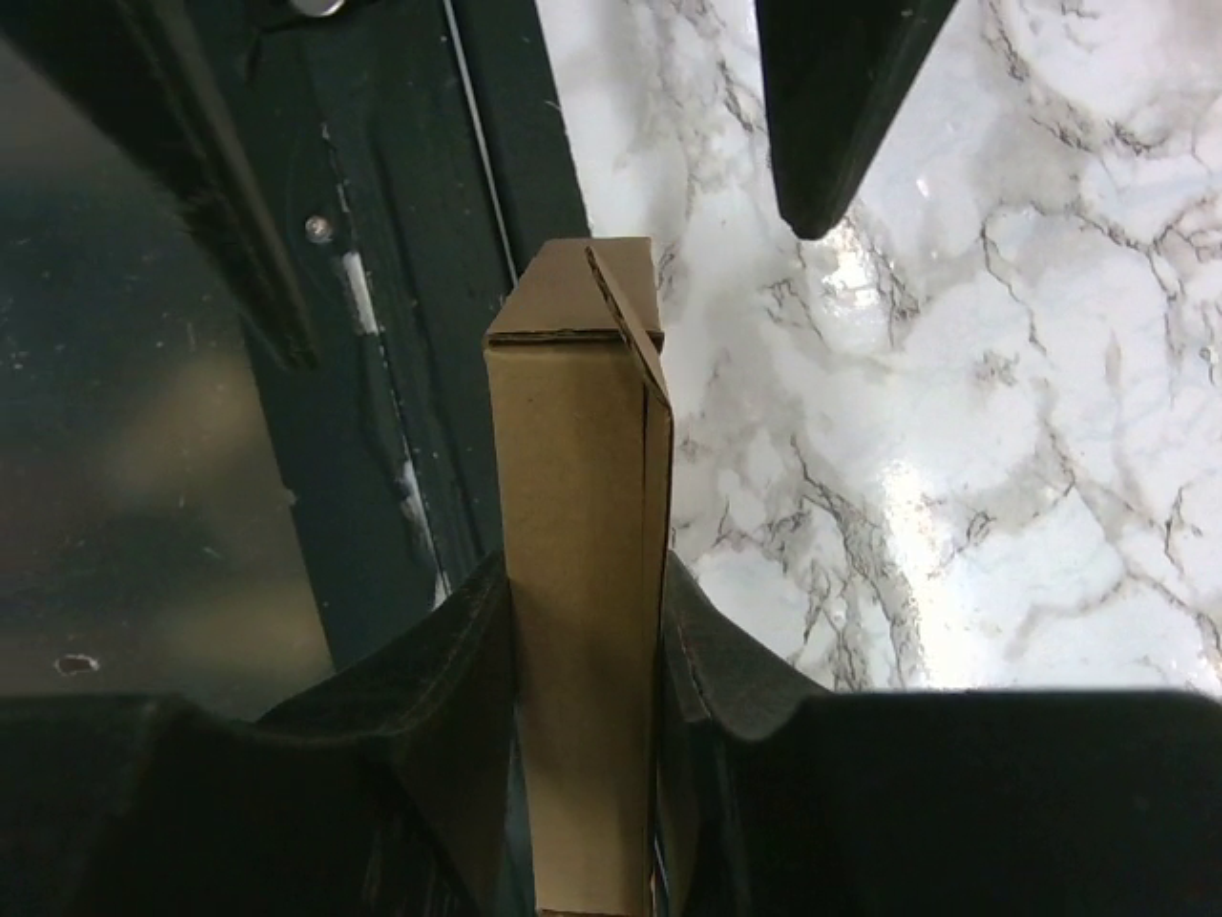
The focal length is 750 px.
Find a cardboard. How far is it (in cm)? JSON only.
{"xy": [569, 344], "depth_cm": 10.5}
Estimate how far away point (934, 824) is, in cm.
3.1
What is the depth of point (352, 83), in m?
0.317
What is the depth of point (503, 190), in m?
0.314
